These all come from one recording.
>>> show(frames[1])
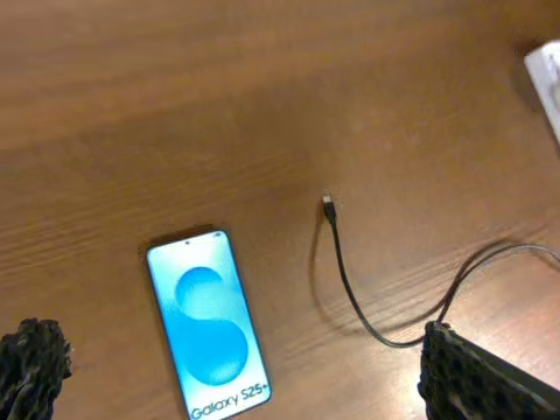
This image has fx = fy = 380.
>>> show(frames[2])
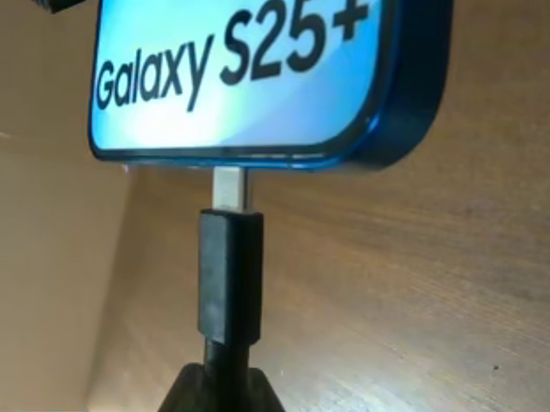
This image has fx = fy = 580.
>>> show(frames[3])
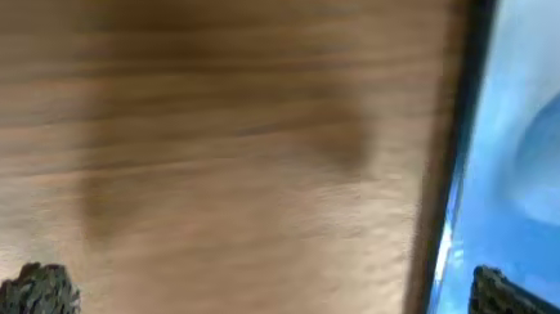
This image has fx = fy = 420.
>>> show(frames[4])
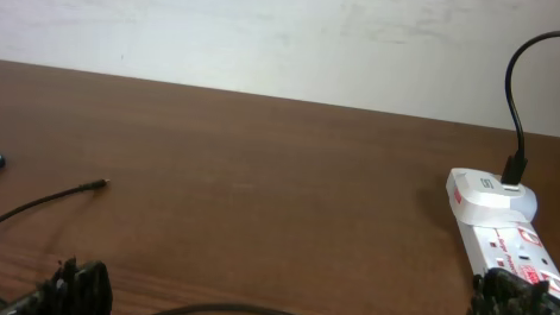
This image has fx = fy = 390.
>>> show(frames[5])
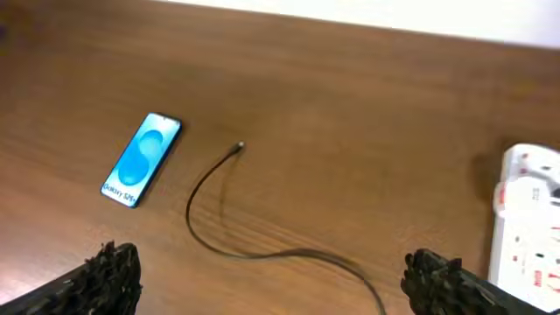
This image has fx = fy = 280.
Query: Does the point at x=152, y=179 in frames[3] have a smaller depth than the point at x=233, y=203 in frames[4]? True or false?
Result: true
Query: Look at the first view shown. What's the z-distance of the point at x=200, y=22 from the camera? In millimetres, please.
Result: ~383 mm
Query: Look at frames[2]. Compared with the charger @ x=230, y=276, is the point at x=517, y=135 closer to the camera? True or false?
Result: false
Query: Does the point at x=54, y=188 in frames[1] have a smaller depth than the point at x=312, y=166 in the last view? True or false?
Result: true
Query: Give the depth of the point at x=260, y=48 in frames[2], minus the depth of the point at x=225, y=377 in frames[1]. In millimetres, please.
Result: -251 mm
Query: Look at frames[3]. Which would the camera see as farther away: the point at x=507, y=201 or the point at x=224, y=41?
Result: the point at x=507, y=201
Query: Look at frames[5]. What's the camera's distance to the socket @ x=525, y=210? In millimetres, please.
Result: ~308 mm
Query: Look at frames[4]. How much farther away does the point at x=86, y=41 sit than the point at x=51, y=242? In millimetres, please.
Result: ~302 mm
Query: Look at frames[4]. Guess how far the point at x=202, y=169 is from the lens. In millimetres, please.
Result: ~442 mm
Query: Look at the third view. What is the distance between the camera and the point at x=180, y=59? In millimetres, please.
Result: ~90 mm
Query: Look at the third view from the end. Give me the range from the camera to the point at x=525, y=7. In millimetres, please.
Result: ~94 mm
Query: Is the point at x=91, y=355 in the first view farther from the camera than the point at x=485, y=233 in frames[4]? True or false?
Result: false
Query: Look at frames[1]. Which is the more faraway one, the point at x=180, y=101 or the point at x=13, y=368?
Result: the point at x=180, y=101
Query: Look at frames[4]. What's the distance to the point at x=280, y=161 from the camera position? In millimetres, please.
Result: ~467 mm
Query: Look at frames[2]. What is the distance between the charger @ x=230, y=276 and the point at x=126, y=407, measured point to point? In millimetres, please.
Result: ~735 mm
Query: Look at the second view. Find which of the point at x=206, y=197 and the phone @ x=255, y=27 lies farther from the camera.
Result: the point at x=206, y=197
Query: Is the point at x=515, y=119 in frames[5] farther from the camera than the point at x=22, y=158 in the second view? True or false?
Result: false
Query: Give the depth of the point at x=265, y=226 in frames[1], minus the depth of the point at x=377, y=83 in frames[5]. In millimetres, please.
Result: -95 mm
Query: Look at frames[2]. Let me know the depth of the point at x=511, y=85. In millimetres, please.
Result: ~343 mm
